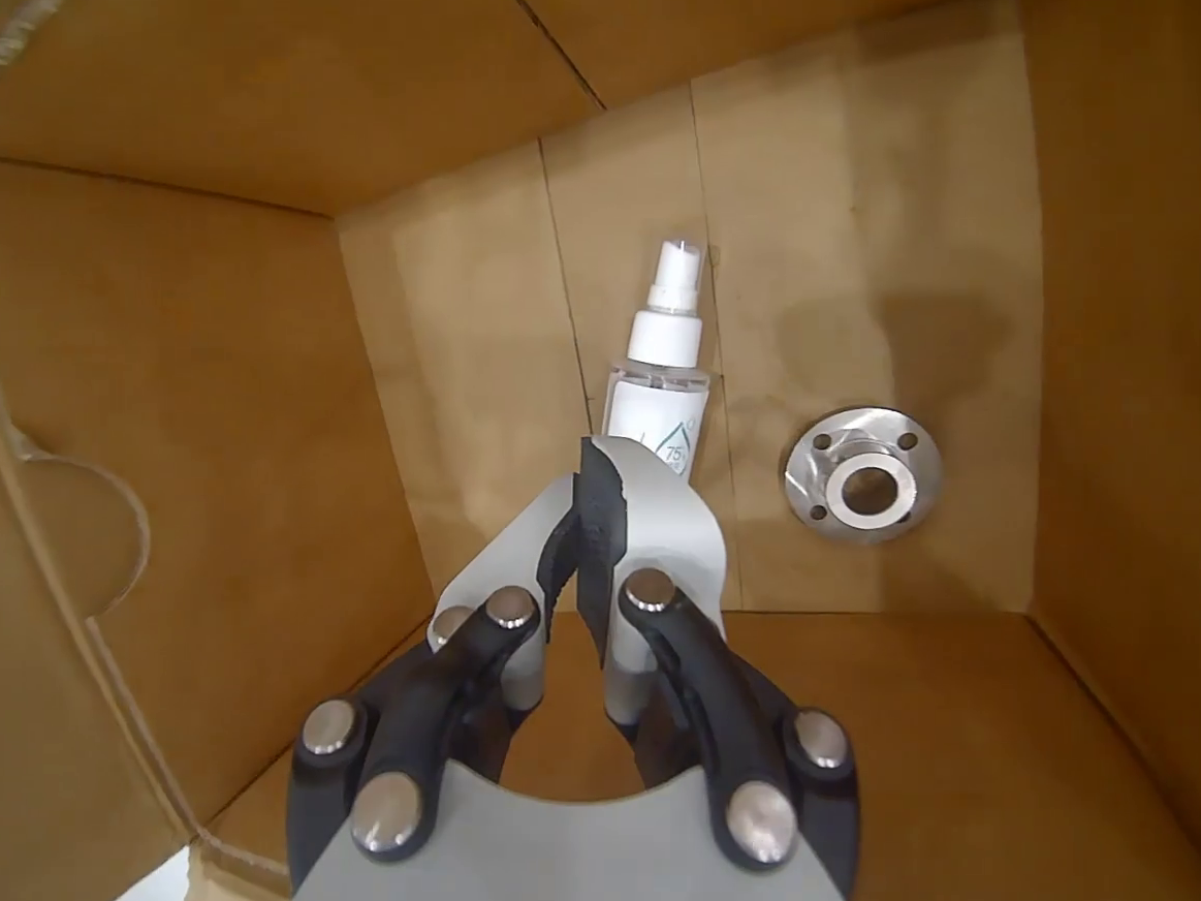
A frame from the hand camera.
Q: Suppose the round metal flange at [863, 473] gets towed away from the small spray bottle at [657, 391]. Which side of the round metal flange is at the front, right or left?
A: Right.
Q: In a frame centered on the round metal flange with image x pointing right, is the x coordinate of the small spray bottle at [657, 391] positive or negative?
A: Negative.
